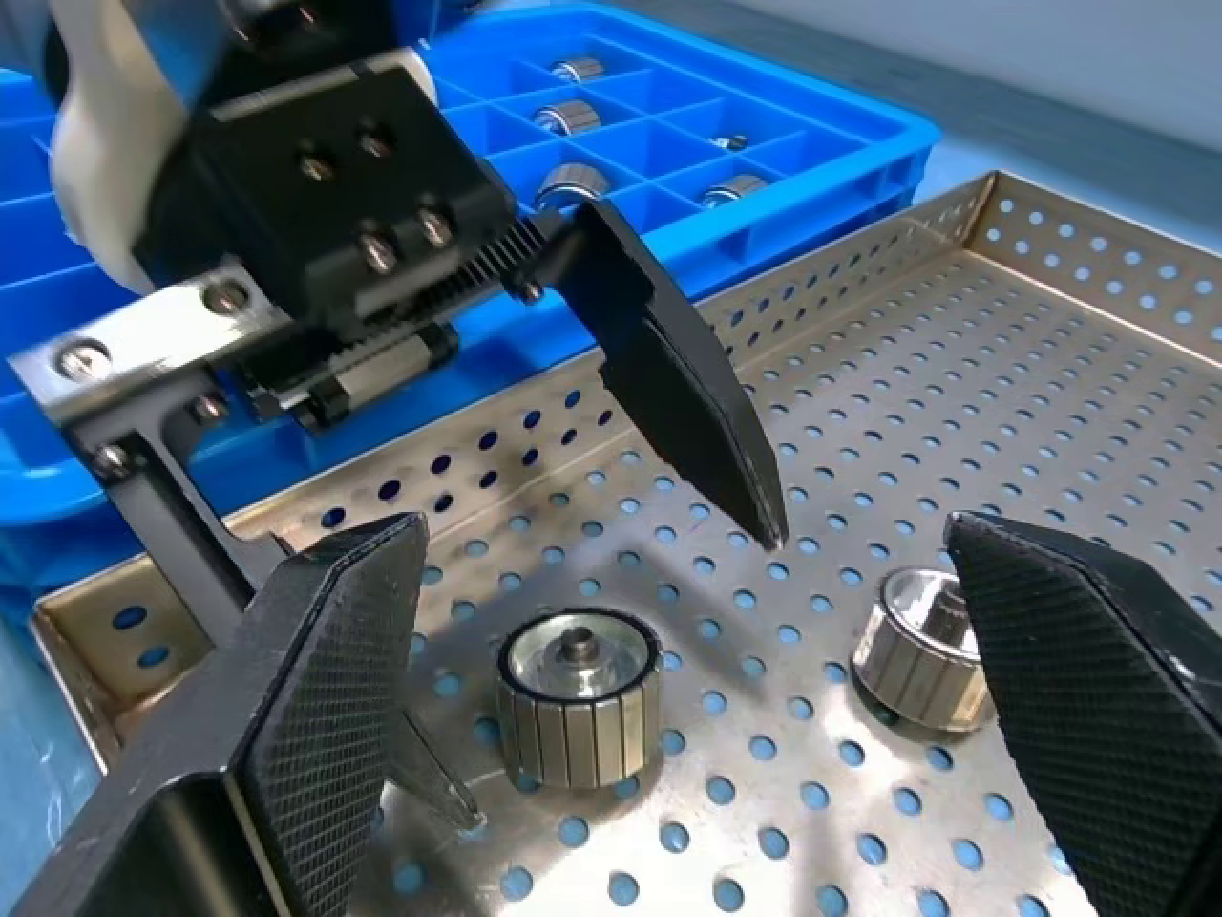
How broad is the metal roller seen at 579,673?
approximately 3.3 cm

